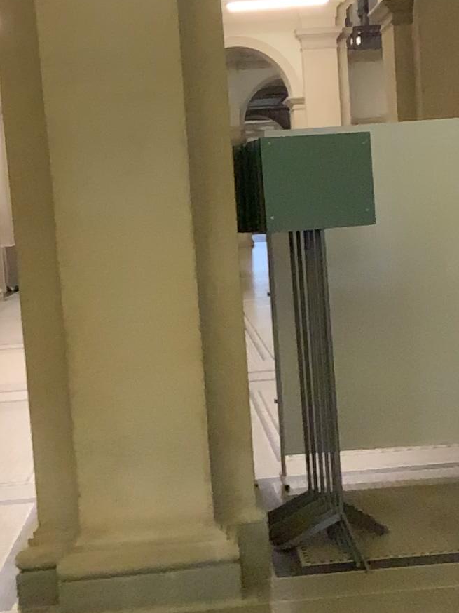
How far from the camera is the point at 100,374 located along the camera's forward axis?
14.4 ft

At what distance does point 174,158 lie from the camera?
439 centimetres

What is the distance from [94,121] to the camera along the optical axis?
4.27 m

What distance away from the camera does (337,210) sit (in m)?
4.78

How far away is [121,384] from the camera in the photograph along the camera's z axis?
4372 millimetres

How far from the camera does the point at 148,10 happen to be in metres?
4.26

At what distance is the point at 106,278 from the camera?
4.34 m

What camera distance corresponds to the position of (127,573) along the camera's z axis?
4410mm

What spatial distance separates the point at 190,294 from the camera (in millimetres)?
4454
